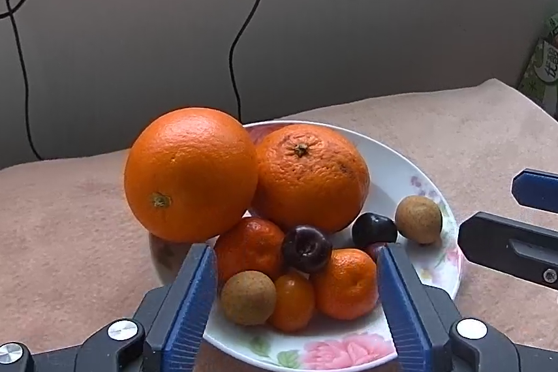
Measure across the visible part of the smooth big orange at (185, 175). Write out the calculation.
True span ~ 6.2 cm
Edge pixels: (124, 175), (257, 175)
Span in the image = 257 - 124 = 133 px
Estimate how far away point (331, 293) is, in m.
0.185
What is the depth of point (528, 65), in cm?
78.4
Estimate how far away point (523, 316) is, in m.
0.213
